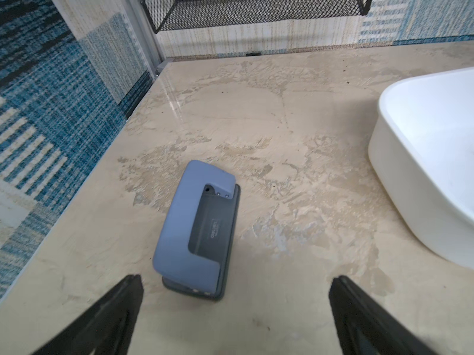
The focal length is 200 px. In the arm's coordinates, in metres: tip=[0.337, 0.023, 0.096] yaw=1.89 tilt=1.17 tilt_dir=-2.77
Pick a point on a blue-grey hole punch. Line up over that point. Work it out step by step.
Blue-grey hole punch: at (204, 271)
Spot straight below the gripper: (251, 310)
Error right in the picture: about -0.031 m
Error up in the picture: about 0.019 m
Picture right, in the arm's axes = (cos(yaw), sin(yaw)) = (cos(1.89), sin(1.89)) = (-0.314, 0.949)
Picture up, in the arm's axes = (-sin(yaw), cos(yaw)) = (-0.949, -0.314)
Move = error right * picture right + error up * picture up = -0.031 * (-0.314, 0.949) + 0.019 * (-0.949, -0.314) = (-0.008, -0.035) m
Target = tip + move = (0.337, 0.023) + (-0.008, -0.035) = (0.329, -0.012) m
Length of the move = sqrt((-0.008)^2 + (-0.035)^2) = 0.036 m
Lined up before the move (within 0.02 m)? 0.036 >= 0.02, so no
